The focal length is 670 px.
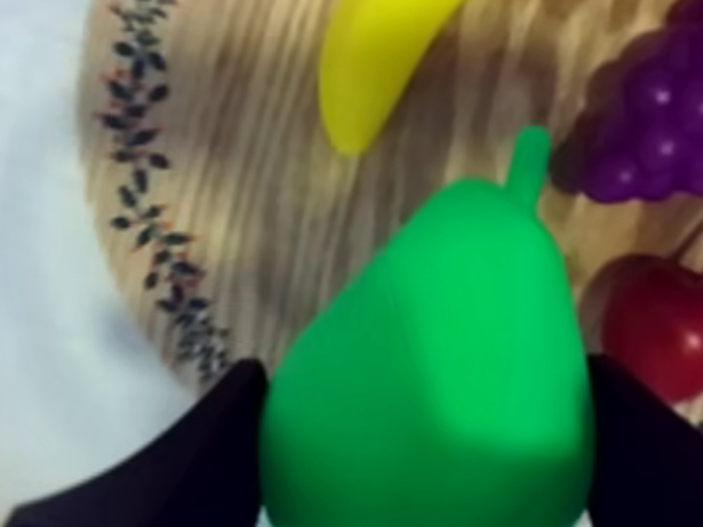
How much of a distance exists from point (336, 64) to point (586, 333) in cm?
13.8

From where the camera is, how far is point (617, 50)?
20.6 centimetres

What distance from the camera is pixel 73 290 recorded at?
26.1 centimetres

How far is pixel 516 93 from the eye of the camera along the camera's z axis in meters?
0.216

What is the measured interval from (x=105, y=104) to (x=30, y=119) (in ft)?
0.149

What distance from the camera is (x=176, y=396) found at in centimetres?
27.3

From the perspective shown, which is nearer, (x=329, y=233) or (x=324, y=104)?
(x=324, y=104)

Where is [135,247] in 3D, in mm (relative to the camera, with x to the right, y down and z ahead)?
(-80, -6, 238)

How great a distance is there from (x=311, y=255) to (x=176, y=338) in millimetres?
62

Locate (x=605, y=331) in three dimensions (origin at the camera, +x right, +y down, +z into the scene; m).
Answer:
(0.088, 0.024, 0.218)

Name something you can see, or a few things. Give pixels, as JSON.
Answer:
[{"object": "green plastic pear", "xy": [429, 374]}]

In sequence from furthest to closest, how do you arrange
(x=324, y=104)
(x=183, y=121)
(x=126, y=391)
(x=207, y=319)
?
(x=126, y=391), (x=207, y=319), (x=183, y=121), (x=324, y=104)

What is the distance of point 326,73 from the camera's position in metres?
0.196

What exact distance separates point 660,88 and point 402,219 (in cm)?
10.0

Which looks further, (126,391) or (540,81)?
(126,391)

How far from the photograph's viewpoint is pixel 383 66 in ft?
0.612

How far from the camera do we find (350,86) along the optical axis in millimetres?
193

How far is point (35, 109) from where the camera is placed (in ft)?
0.772
